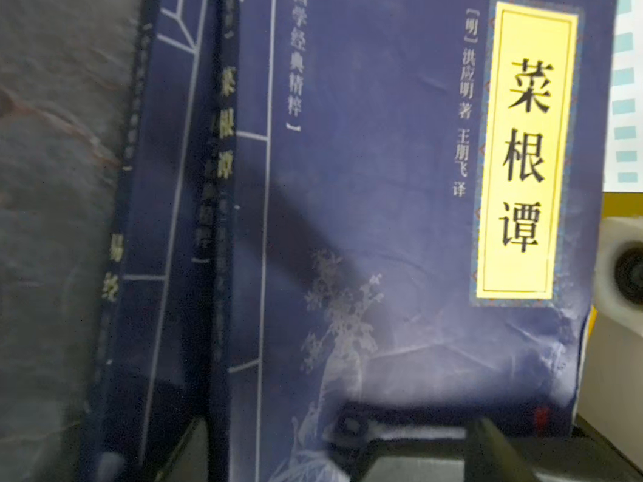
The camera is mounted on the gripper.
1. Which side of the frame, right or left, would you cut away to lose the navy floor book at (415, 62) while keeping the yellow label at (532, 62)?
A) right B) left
B)
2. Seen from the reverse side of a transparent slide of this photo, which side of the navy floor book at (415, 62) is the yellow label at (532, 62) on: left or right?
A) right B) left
B)
